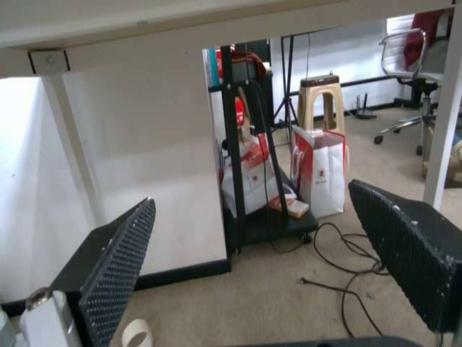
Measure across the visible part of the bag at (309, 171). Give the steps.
Real size ~ 27.5 cm
Opposite edges: (290, 171), (344, 173)
Size in the image = sqrt((344 - 290)**2 + (173 - 171)**2) = 54 px
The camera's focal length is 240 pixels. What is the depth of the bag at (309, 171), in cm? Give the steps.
Distance from the camera = focal length * real size / size in the image = 240 * 27.5 / 54 = 122.2 cm
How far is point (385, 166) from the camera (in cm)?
161.4
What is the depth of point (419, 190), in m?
1.306
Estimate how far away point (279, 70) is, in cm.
275.2
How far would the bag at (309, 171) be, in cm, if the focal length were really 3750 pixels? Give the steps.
Distance from the camera = focal length * real size / size in the image = 3750 * 27.5 / 54 = 1909.7 cm
